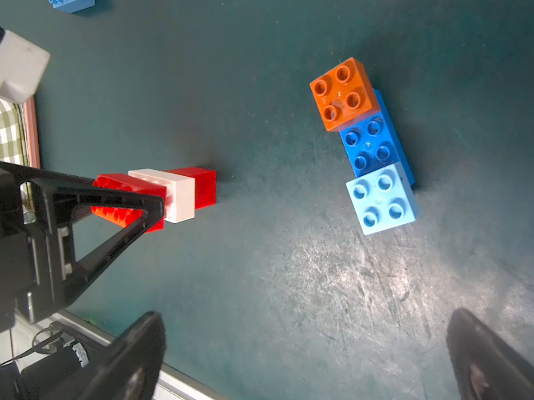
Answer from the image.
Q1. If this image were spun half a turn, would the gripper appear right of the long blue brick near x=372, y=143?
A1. yes

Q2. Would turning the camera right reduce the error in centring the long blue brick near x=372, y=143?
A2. yes

